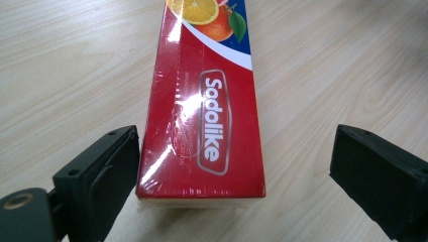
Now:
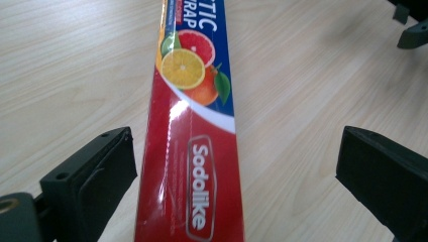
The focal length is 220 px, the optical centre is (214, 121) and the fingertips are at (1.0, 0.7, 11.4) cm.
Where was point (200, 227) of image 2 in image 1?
[213, 160]
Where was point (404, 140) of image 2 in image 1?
out of view
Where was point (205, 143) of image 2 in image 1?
[219, 77]
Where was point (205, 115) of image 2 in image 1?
[219, 50]
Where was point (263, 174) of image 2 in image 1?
[281, 133]
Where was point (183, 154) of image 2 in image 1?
[194, 86]
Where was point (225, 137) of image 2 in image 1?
[241, 73]
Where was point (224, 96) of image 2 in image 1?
[239, 34]
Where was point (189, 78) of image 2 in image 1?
[201, 14]
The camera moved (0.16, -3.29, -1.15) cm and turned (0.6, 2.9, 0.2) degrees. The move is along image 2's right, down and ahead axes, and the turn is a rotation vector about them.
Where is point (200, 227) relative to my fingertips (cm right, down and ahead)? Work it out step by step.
In image 1: (213, 160)
Lens distortion: small
Without the rotation = (213, 160) rotated by (-0.6, -2.9, -0.2) degrees = (202, 162)
Parallax in y = 162 - 227 = -65 px
Pixels from centre = 162 - 121 = 41 px
Depth = (focal length * move down - pixels from centre * move ahead) / parallax = (220 * (-3.29) - 41 * (-1.15)) / (-65) = (-723.8 - (-47.15)) / (-65) = -676.65 / (-65) = 10.4 cm
Right of the camera = (x - centre x) * depth / focal length = (200 - 214) * 10.4 / 220 = -0.7 cm
Down from the camera = (y - centre y) * depth / focal length = (227 - 121) * 10.4 / 220 = 5.0 cm
Offset = (right, down, depth) - fingertips = (-0.7, 5.0, 10.4) - (1.0, 0.7, 11.4) = (-1.7, 4.3, -1.0) cm
Between the fingers? no
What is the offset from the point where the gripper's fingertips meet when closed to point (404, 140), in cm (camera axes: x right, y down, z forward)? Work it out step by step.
In image 1: out of view, so can't triangulate
Estimated depth: about 22.4 cm
Right of the camera: about 19.6 cm
Down from the camera: about 2.0 cm
Offset = (right, down, depth) - fingertips = (19.6, 2.0, 22.4) - (1.0, 0.7, 11.4) = (18.6, 1.3, 11.0) cm
Between the fingers? no
